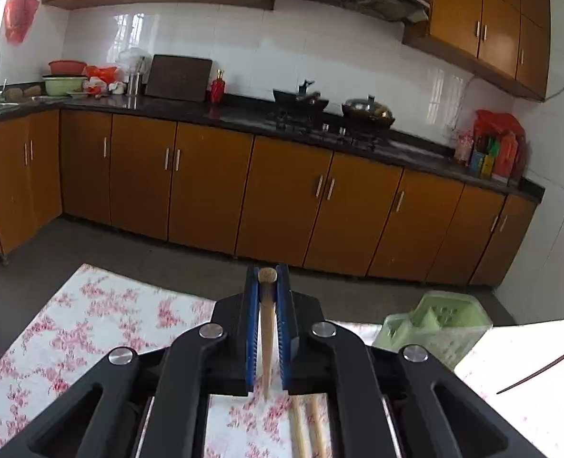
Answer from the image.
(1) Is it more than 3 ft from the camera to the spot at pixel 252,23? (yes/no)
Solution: Yes
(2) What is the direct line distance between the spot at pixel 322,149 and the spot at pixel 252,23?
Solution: Roughly 3.3 ft
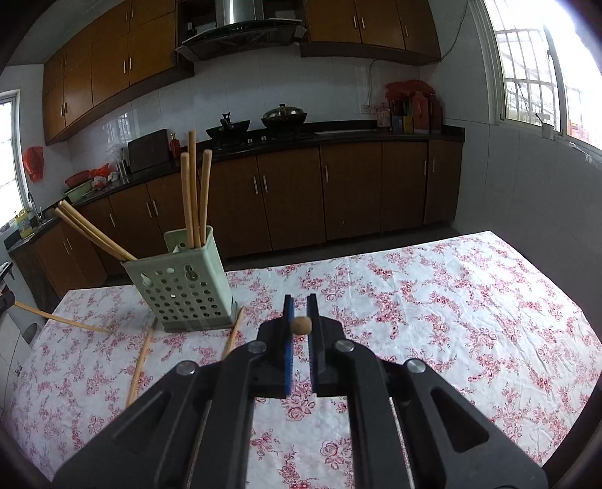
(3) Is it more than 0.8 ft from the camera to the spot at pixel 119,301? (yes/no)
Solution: Yes
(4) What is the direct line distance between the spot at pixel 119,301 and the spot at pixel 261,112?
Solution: Roughly 5.6 ft
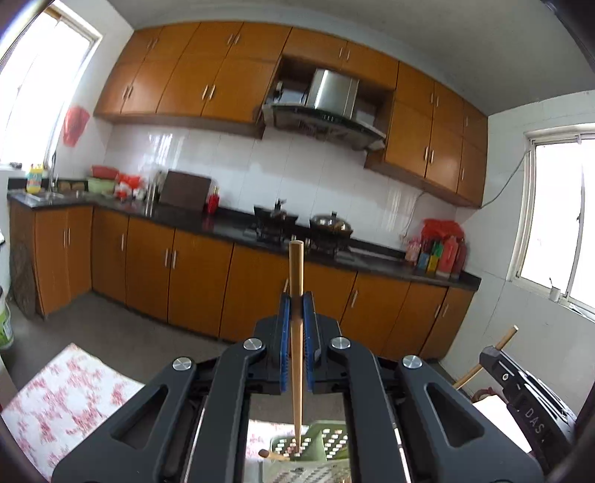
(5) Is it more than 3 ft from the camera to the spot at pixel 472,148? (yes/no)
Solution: Yes
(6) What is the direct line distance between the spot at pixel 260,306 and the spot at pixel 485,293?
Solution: Roughly 5.7 ft
